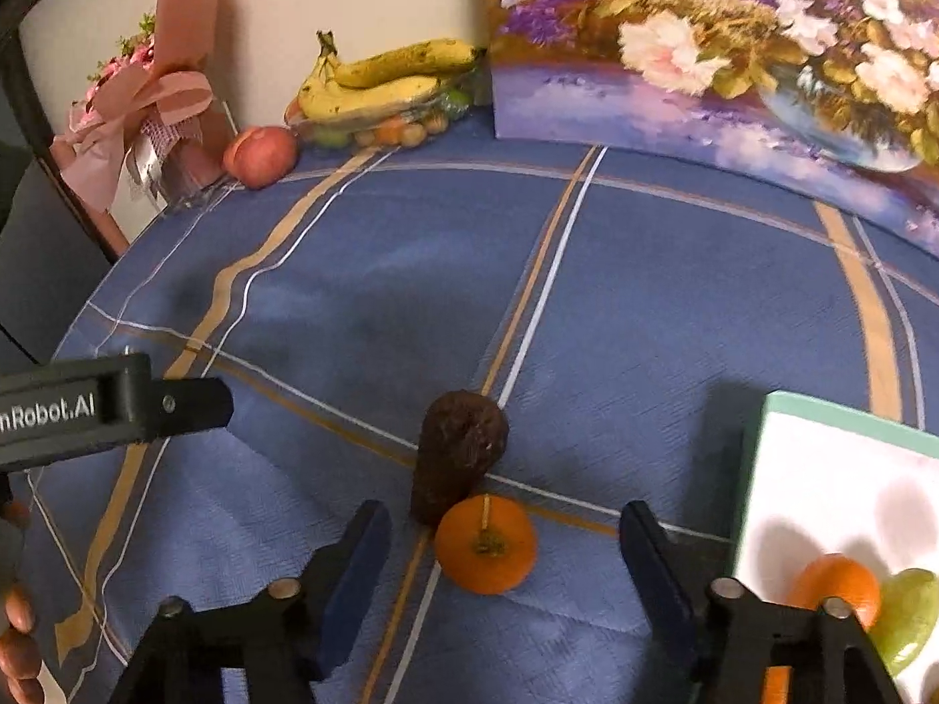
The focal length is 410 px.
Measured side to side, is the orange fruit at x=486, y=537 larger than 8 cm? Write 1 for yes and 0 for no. 0
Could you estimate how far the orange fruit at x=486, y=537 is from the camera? 12.5 cm
